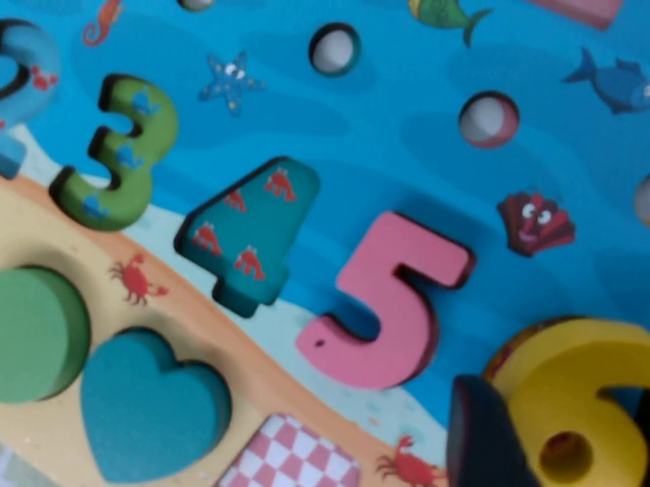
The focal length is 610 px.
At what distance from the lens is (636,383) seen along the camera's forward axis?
11.4cm

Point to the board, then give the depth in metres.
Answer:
(426, 153), 0.144 metres

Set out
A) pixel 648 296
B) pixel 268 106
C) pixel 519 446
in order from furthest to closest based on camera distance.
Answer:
pixel 268 106 → pixel 648 296 → pixel 519 446

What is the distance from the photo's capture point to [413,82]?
145 millimetres

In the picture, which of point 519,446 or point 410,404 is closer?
point 519,446

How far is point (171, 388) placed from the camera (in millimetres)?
147

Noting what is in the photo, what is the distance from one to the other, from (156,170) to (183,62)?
0.095ft

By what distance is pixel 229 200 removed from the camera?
0.156 meters

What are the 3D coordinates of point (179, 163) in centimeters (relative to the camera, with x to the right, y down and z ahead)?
(-3.6, -2.3, 16.0)

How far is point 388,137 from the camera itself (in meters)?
0.146

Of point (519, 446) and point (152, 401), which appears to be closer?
point (519, 446)

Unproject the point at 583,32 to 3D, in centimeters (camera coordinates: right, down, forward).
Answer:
(5.8, -4.8, 13.6)

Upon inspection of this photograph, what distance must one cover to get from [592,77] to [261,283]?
0.293 ft

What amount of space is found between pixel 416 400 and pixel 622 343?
0.047 metres

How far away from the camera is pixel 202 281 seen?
15.7 centimetres

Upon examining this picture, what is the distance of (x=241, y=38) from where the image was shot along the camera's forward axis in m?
0.156

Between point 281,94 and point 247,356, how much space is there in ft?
0.216

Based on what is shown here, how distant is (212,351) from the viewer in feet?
0.508
